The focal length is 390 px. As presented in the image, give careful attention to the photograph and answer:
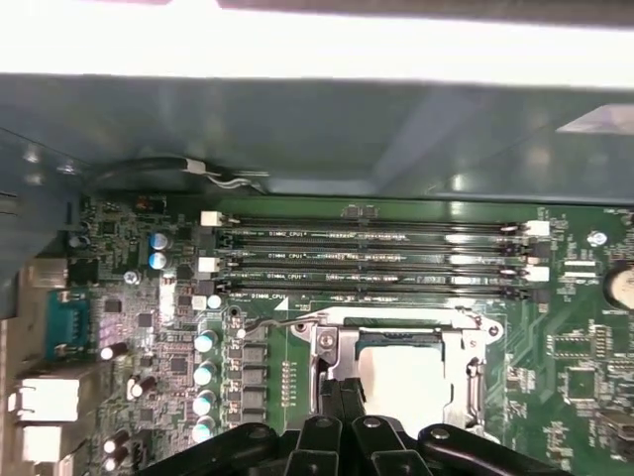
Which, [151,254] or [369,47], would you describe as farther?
[151,254]

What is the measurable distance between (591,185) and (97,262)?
22.6cm

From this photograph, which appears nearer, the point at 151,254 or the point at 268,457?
the point at 268,457

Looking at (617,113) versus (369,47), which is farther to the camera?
(617,113)

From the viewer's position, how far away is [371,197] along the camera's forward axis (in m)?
0.192

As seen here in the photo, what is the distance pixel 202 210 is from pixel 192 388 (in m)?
0.086

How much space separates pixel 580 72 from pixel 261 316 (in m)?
0.167

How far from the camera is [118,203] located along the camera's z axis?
0.629 ft

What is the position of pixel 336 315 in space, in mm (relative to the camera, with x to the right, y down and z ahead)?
(10, 35, 191)

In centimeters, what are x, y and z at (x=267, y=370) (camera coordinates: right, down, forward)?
(-2.3, 6.2, 19.1)

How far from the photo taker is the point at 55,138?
0.362ft

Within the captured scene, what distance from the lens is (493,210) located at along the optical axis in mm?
193

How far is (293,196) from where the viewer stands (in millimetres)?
194

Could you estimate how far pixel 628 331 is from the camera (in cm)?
19.5

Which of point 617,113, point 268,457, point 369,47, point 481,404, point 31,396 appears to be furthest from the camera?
point 481,404

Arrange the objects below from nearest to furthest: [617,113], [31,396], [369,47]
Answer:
1. [369,47]
2. [617,113]
3. [31,396]

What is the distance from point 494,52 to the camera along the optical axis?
4.3 cm

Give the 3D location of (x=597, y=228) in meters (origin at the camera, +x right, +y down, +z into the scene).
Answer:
(0.143, -0.007, 0.196)

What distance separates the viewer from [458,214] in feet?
0.633

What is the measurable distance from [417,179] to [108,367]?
0.166 metres

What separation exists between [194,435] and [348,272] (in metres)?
0.106

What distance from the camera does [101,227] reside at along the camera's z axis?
19.1 centimetres

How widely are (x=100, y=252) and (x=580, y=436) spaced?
0.833 feet
